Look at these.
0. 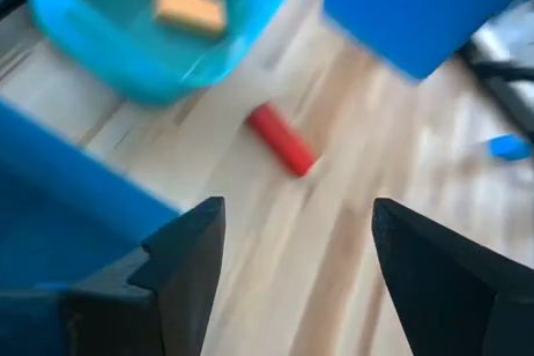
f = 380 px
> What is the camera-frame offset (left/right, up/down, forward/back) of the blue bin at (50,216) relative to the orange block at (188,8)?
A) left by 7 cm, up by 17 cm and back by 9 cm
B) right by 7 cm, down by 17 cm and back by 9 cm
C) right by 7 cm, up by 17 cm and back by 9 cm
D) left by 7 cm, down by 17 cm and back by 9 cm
D
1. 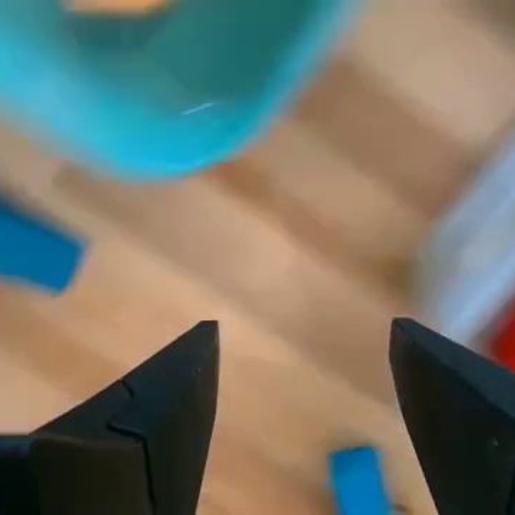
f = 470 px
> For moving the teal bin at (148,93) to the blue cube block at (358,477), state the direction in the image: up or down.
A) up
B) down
B
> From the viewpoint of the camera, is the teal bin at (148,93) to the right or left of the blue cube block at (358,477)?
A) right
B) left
B
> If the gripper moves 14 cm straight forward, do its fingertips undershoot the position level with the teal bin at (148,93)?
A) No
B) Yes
A
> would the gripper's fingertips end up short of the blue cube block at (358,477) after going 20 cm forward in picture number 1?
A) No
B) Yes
A
